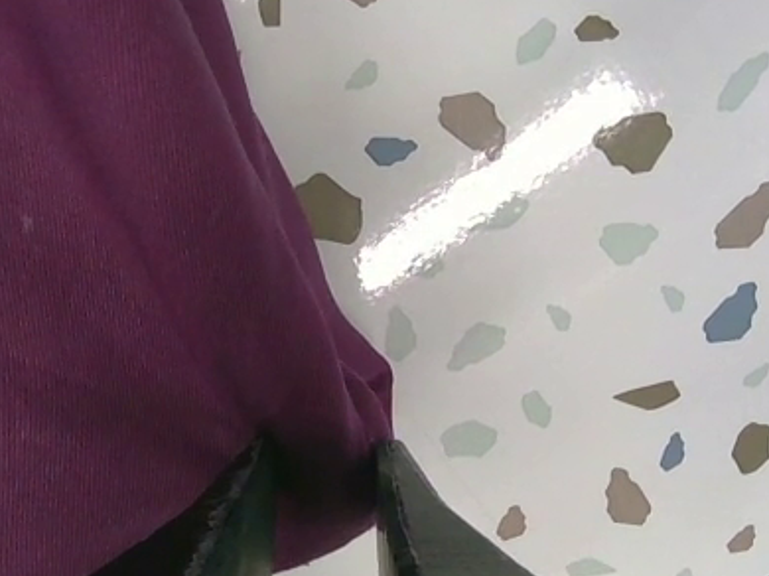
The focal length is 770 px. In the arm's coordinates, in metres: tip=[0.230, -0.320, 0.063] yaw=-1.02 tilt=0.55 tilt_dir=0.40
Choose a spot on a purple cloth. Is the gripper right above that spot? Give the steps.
Purple cloth: pixel (28, 292)
Going straight down, the gripper lands at: (327, 440)
Offset right in the image: about -0.060 m
Offset up in the image: about 0.027 m
Image right, in the arm's axes = (cos(yaw), sin(yaw)) = (cos(-1.02), sin(-1.02)) = (0.523, -0.852)
Image up, in the arm's axes = (-sin(yaw), cos(yaw)) = (0.852, 0.523)
Move = offset right * image right + offset up * image up = -0.060 * (0.523, -0.852) + 0.027 * (0.852, 0.523) = (-0.008, 0.065) m
Goal = tip + move = (0.230, -0.320) + (-0.008, 0.065) = (0.222, -0.255) m
Length of the move = sqrt((-0.008)^2 + 0.065^2) = 0.065 m
Lined up (within 0.02 m)? 0.065 >= 0.02, so no
